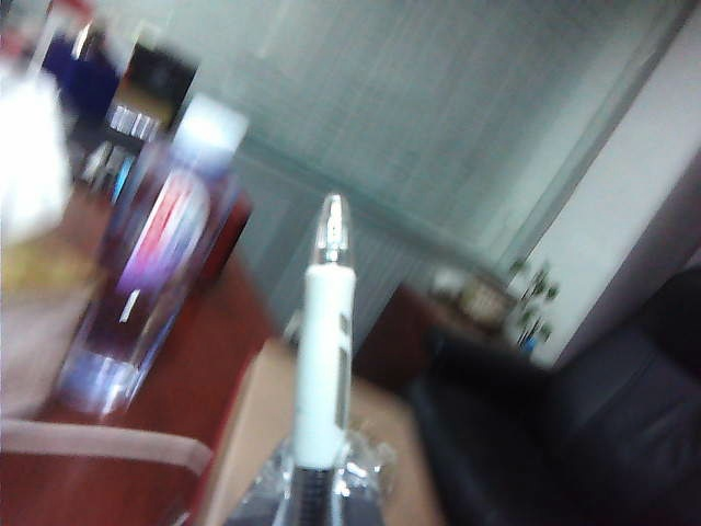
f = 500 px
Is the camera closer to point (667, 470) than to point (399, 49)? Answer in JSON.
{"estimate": true}
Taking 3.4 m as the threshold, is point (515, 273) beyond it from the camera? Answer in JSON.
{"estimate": false}
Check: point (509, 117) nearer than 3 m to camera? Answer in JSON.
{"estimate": true}
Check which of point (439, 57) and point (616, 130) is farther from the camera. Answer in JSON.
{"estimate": "point (616, 130)"}
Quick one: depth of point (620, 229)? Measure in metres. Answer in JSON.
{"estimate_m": 1.47}
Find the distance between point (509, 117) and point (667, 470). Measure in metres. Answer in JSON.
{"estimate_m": 1.04}
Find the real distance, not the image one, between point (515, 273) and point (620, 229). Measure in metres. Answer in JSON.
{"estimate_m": 0.35}
